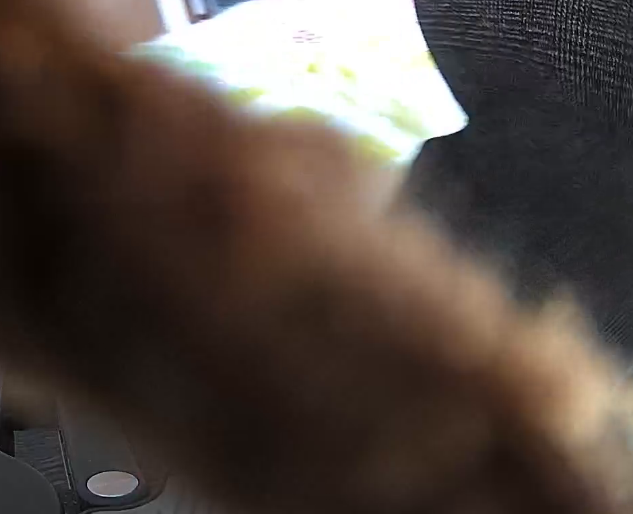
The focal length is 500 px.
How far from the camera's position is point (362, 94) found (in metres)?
0.483

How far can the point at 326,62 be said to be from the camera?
0.595m

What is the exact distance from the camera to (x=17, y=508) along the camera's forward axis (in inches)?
1.97

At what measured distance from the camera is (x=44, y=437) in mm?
66

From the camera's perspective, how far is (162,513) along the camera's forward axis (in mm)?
56

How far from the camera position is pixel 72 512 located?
0.053 meters

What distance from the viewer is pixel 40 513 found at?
51mm

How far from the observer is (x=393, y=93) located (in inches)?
18.64

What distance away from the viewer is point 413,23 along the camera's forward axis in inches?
26.52

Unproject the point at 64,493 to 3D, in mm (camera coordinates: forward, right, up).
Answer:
(56, -33, -33)
